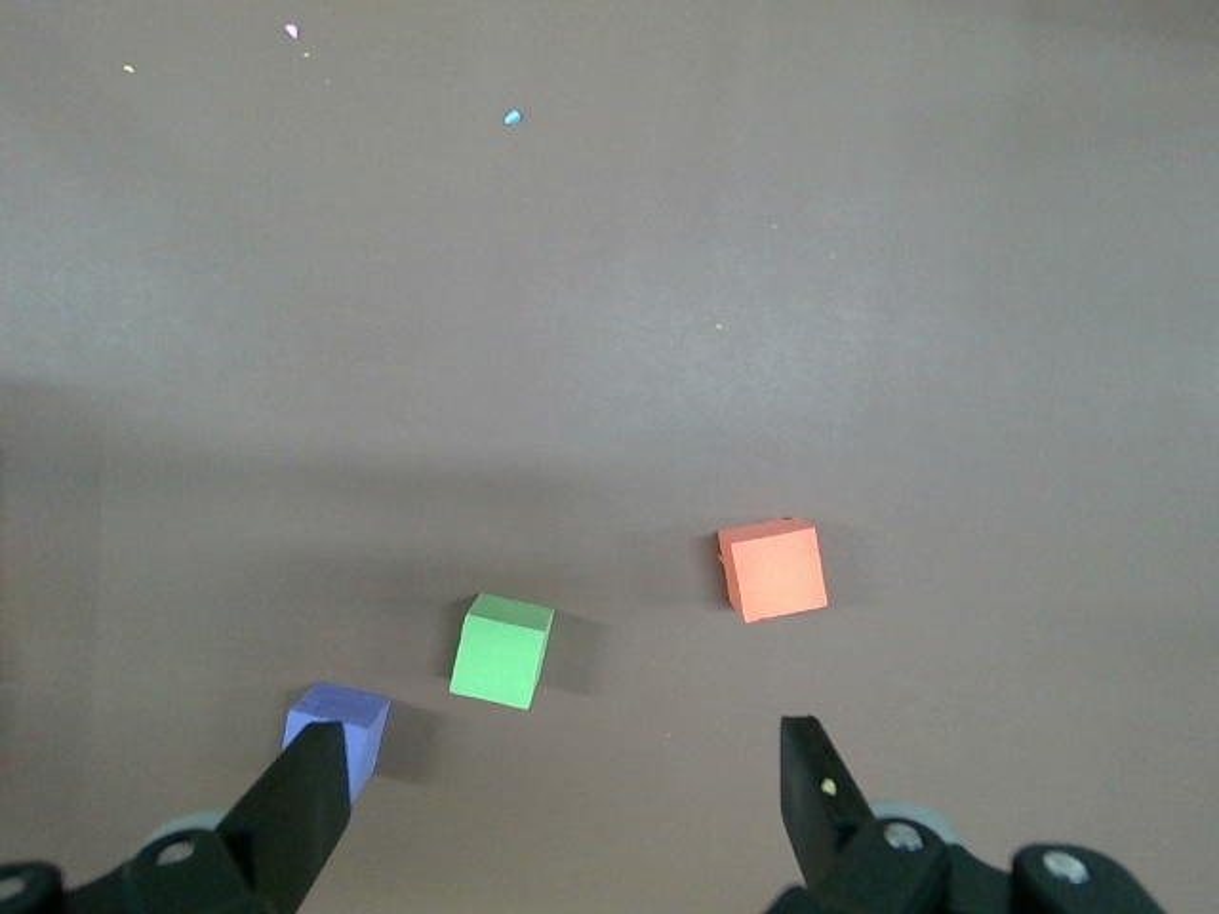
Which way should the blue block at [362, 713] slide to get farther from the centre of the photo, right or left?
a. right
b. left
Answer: b
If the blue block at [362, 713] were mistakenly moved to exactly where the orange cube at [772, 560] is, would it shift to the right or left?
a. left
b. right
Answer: b
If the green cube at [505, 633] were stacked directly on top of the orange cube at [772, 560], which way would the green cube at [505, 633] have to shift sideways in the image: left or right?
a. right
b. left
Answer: a
